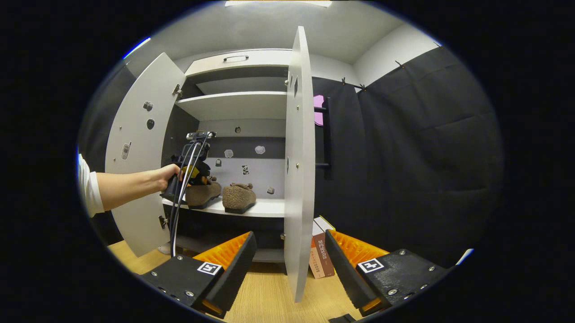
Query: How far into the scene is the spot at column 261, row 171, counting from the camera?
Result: roughly 0.719 m
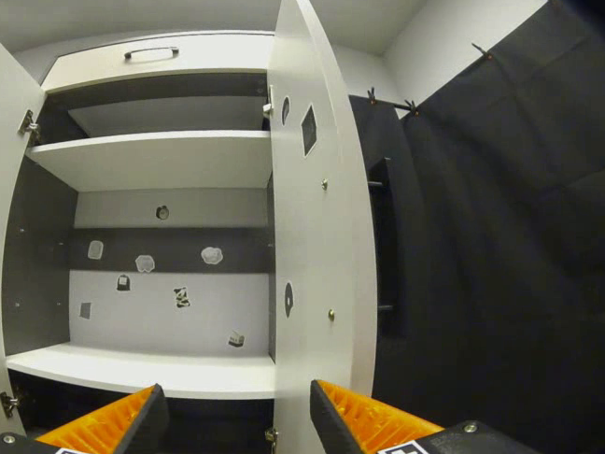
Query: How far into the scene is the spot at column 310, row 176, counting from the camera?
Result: roughly 0.251 m
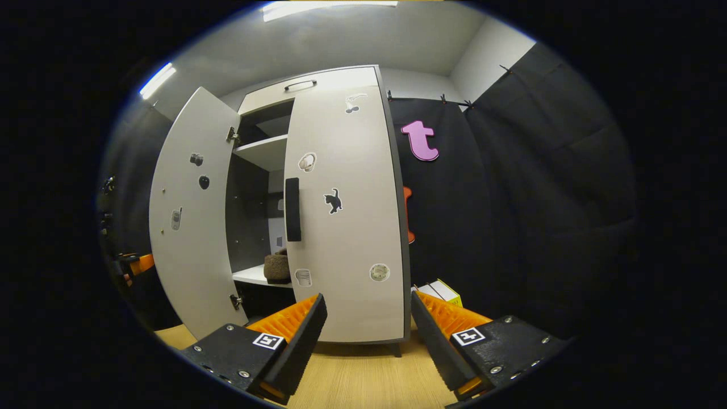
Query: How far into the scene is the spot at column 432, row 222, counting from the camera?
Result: roughly 0.831 m
